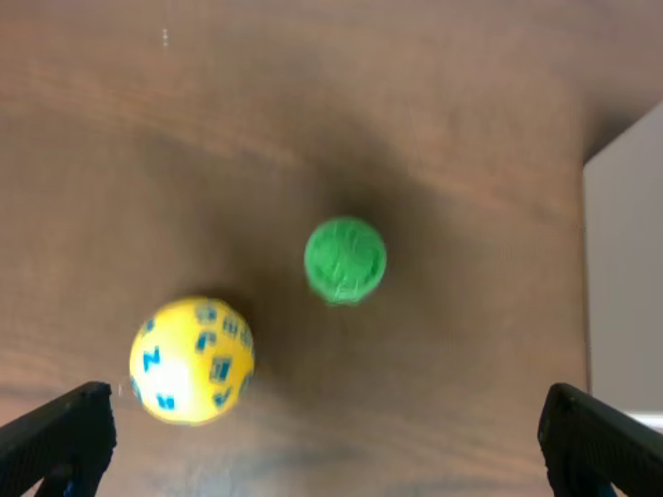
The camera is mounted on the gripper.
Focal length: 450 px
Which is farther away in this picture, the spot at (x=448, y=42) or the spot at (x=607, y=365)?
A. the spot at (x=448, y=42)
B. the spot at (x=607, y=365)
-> A. the spot at (x=448, y=42)
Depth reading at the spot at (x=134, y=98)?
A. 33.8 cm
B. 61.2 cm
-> A. 33.8 cm
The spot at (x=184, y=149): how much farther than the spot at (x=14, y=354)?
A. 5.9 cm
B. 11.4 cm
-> A. 5.9 cm
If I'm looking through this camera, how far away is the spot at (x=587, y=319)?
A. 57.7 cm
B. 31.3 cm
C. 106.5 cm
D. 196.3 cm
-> B. 31.3 cm
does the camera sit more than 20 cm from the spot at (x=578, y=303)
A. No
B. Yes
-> B. Yes
